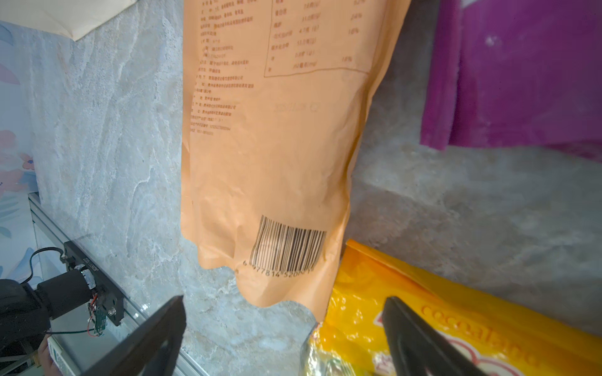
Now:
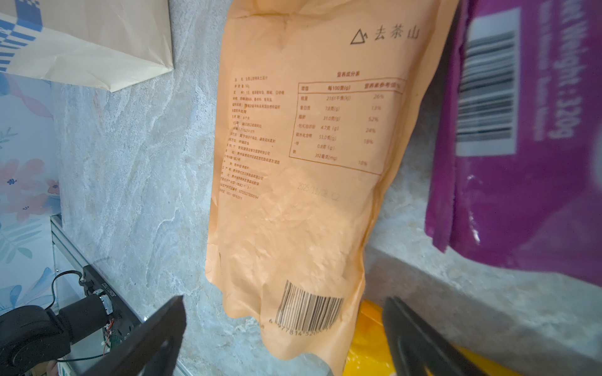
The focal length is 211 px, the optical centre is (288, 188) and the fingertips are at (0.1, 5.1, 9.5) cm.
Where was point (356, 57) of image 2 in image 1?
out of view
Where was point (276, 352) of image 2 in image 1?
[252, 297]
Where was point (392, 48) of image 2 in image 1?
out of view
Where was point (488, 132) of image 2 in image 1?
out of view
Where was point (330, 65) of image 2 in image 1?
out of view
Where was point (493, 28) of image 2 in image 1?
out of view
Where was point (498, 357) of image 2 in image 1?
[499, 291]
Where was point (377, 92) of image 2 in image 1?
out of view
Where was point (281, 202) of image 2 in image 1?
[256, 130]
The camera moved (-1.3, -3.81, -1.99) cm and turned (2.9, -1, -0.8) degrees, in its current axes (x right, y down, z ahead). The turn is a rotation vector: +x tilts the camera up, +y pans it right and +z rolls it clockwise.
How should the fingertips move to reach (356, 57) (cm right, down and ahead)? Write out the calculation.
In image 1: out of view, so can't triangulate
Depth ~ 12.7 cm
Right of the camera ~ 4.2 cm
Down from the camera ~ -7.4 cm
From the fingertips = (right, down, depth) - fingertips = (4.2, -7.4, 12.7) - (0.1, 5.1, 9.5) = (4.1, -12.5, 3.2) cm
If I closed now, would that point be between the fingertips? no
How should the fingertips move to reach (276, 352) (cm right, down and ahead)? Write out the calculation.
In image 1: (252, 297)
Lens distortion: small, but non-square pixels can throw off triangulation
Depth ~ 15.1 cm
Right of the camera ~ -0.8 cm
Down from the camera ~ 11.0 cm
From the fingertips = (right, down, depth) - fingertips = (-0.8, 11.0, 15.1) - (0.1, 5.1, 9.5) = (-0.9, 5.9, 5.6) cm
If I closed now, would that point be between the fingertips? no
